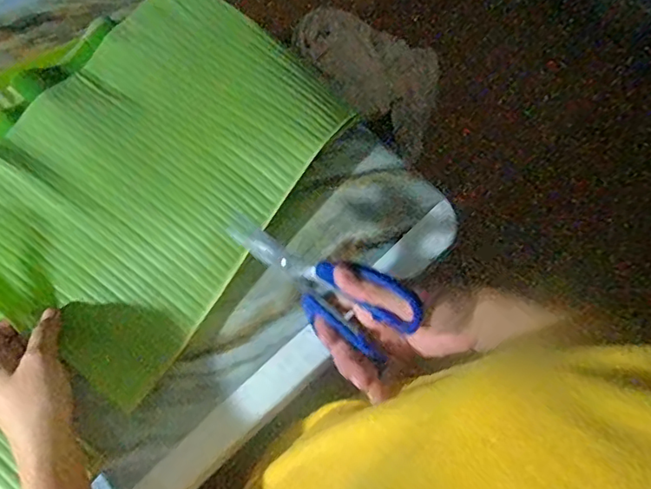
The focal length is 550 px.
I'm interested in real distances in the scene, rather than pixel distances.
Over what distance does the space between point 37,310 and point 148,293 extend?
0.092 meters

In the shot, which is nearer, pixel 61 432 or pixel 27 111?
pixel 61 432

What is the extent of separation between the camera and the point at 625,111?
464 mm

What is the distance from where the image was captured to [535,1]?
483mm

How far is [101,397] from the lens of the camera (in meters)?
0.425

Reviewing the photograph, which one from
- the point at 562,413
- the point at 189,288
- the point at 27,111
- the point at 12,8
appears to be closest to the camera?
the point at 562,413

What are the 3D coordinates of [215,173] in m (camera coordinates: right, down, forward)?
(-0.107, -0.069, 0.517)

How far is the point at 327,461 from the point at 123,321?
204mm

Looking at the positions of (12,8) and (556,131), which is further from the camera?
(12,8)

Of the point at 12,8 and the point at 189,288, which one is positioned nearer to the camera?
the point at 189,288

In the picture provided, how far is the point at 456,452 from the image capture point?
0.881 feet

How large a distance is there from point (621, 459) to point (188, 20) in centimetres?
55.5

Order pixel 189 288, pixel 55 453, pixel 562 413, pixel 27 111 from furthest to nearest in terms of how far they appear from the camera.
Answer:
1. pixel 27 111
2. pixel 189 288
3. pixel 55 453
4. pixel 562 413

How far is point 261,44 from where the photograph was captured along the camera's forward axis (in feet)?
1.919

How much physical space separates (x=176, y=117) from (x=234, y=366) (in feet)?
0.850

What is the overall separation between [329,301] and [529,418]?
0.203m

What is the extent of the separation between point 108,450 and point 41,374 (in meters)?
0.082

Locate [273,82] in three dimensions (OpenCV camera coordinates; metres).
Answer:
(-0.056, -0.171, 0.564)

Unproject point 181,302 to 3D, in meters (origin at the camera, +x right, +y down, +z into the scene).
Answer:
(-0.127, 0.050, 0.469)

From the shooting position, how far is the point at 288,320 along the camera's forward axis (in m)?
0.478

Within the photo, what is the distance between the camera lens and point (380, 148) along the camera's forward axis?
22.55 inches

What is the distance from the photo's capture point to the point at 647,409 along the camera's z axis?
9.70 inches

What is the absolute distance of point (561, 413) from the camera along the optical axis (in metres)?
0.260
